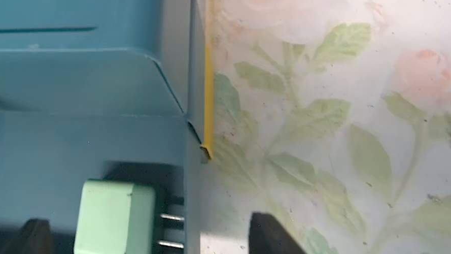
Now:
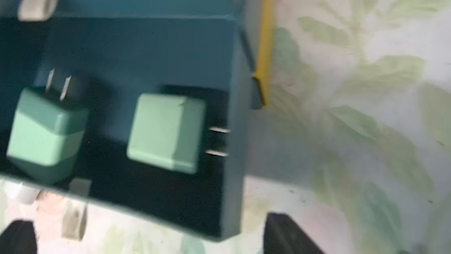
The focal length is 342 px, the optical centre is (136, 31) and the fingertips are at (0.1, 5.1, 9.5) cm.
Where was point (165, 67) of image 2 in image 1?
[108, 142]
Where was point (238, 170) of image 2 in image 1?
[194, 246]
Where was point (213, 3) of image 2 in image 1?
[161, 109]
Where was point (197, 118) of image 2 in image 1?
[147, 207]
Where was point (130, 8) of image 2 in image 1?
[67, 111]
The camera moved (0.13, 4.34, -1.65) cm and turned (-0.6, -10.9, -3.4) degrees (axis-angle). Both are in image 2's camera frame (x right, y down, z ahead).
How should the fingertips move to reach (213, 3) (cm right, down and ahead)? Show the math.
Match in image 1: (161, 109)
Lens distortion: small
With the camera's turn undone = (161, 109) rotated by (0.6, 10.9, 3.4) degrees = (223, 111)
Parallax in y = 111 − 3 = 108 px
Pixels from centre = 111 − 31 = 80 px
Depth = (focal length × move down − pixels from centre × move ahead) ÷ parallax = (342 × 4.34 − 80 × (-1.65)) ÷ 108 = (1484.28 − (-132)) ÷ 108 = 1616.28 ÷ 108 = 15.0 cm
Right of the camera = (x − centre x) × depth ÷ focal length = (213 − 136) × 15.0 ÷ 342 = 3.4 cm
Down from the camera = (y − centre y) × depth ÷ focal length = (3 − 31) × 15.0 ÷ 342 = -1.2 cm
From the fingertips = (right, down, depth) − fingertips = (3.4, -1.2, 15.0) − (0.1, 5.1, 9.5) = (3.3, -6.3, 5.5) cm
Between the fingers? no
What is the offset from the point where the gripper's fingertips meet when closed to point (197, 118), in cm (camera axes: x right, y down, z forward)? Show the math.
Match in image 1: (147, 207)
Lens distortion: small
With the camera's turn undone = (147, 207) rotated by (0.6, 10.9, 3.4) degrees = (202, 209)
Parallax in y = 209 − 118 = 91 px
Pixels from centre = 209 − 31 = 178 px
Depth = (focal length × move down − pixels from centre × move ahead) ÷ parallax = (342 × 4.34 − 178 × (-1.65)) ÷ 91 = (1484.28 − (-293.7)) ÷ 91 = 1777.98 ÷ 91 = 19.5 cm
Right of the camera ≈ 3.5 cm
Down from the camera ≈ 4.6 cm
From the fingertips = (right, down, depth) − fingertips = (3.5, 4.6, 19.5) − (0.1, 5.1, 9.5) = (3.4, -0.5, 10.0) cm
Between the fingers? no
